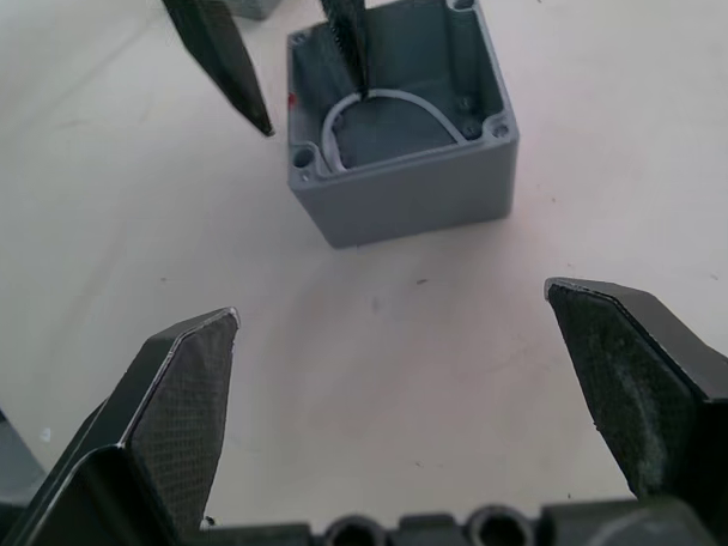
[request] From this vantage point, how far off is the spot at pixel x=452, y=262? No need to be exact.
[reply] 17 cm
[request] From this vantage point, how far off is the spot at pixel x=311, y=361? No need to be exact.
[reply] 17 cm
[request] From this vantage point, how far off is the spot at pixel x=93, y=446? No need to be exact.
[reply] 6 cm
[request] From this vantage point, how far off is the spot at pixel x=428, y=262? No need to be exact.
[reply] 17 cm
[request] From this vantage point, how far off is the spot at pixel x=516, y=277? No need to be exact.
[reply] 16 cm
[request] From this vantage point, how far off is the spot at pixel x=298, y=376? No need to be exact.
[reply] 16 cm
